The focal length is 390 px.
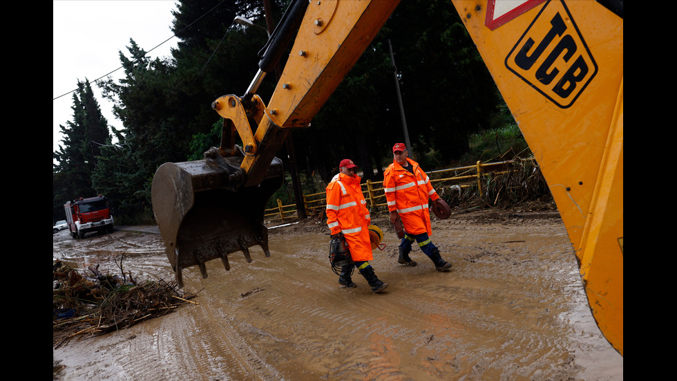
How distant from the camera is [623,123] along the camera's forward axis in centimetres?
136

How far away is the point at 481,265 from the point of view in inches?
217

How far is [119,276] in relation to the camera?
8.86 m

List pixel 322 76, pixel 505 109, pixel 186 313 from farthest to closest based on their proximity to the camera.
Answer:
1. pixel 505 109
2. pixel 186 313
3. pixel 322 76

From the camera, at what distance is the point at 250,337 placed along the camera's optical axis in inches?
172

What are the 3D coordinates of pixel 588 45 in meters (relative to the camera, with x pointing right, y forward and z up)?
(0.96, 1.48, 0.55)

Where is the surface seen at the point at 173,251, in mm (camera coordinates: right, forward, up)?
(-1638, 3840, -602)

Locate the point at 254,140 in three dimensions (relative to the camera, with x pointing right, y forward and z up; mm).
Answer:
(-791, 3656, 475)

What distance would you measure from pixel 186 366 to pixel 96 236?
25.4 meters

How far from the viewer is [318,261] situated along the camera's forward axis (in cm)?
771

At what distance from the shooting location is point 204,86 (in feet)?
59.0

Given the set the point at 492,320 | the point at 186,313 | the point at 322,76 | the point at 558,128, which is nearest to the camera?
the point at 558,128

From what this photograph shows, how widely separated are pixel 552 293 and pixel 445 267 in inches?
61.7

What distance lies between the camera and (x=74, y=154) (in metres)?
49.2

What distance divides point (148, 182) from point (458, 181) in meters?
20.6

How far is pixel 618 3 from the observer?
1402 millimetres

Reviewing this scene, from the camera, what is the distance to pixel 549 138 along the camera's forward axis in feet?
5.23

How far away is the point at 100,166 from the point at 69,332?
3045 cm

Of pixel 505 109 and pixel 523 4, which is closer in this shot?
pixel 523 4

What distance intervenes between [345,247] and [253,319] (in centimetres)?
150

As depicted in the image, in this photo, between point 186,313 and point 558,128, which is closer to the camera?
point 558,128

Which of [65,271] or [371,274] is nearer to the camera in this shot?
[371,274]

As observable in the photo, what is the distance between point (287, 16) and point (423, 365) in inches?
119
